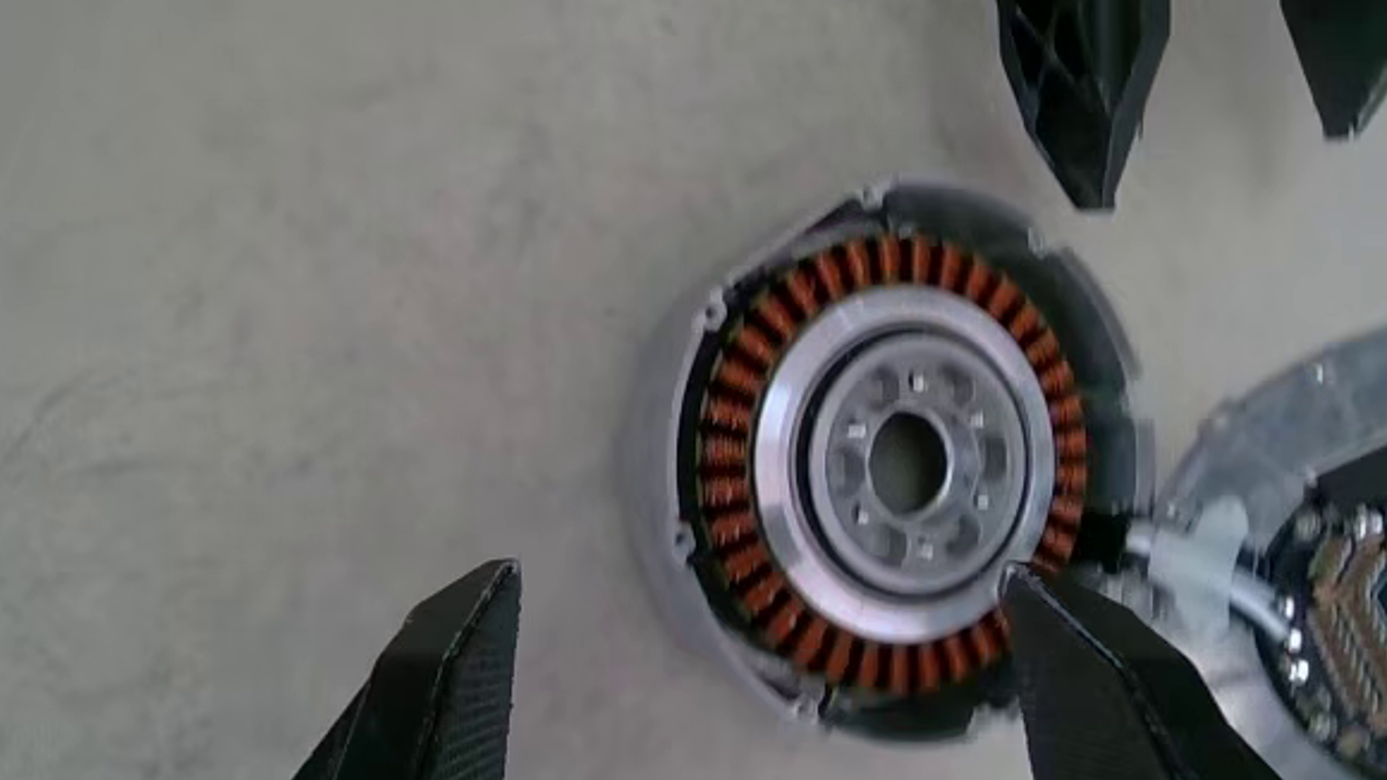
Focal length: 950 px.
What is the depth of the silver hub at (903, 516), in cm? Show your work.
Actual span ≈ 6.0 cm
Edges: (903, 288), (903, 642)
Span in the image = 642 - 288 = 354 px
Depth = focal length × actual span / span in the image = 950 × 6.0 / 354 = 16.1 cm
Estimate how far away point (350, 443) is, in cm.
15.2
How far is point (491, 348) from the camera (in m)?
0.161
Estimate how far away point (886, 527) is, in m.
0.162
